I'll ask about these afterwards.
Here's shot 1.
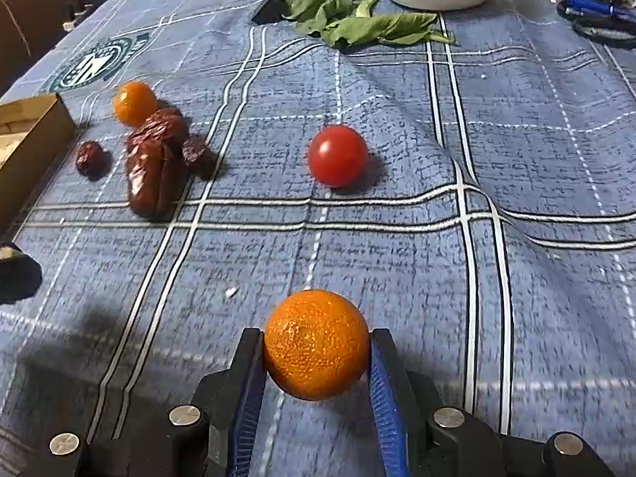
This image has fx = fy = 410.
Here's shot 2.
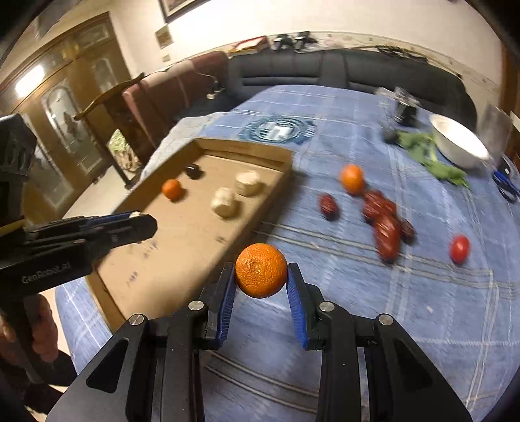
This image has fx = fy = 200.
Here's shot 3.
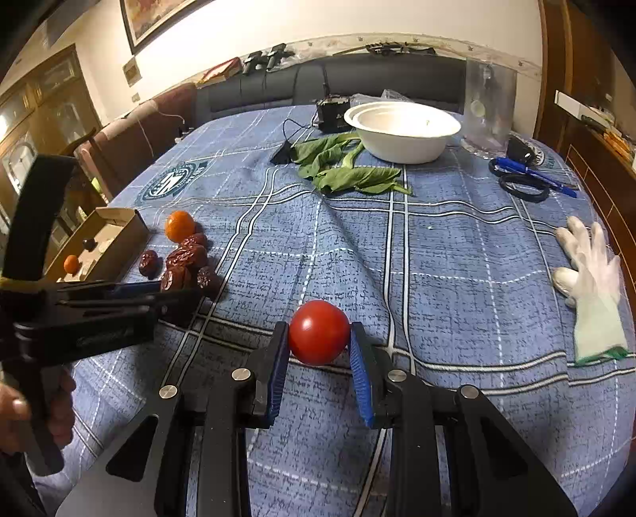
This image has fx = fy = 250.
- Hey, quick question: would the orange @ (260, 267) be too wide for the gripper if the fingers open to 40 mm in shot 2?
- No.
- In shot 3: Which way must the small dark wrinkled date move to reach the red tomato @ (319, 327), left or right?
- Right.
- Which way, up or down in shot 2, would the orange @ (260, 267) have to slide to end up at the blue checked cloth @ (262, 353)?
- Down.
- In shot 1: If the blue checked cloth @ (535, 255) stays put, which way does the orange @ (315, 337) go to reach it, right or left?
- Right.
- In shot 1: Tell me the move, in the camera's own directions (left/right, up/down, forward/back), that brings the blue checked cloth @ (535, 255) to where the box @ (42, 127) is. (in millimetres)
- Left: 303 mm; up: 94 mm; forward: 117 mm.
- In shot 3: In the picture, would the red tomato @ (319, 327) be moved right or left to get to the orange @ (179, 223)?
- Left.
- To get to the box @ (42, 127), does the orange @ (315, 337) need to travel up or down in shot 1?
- Up.
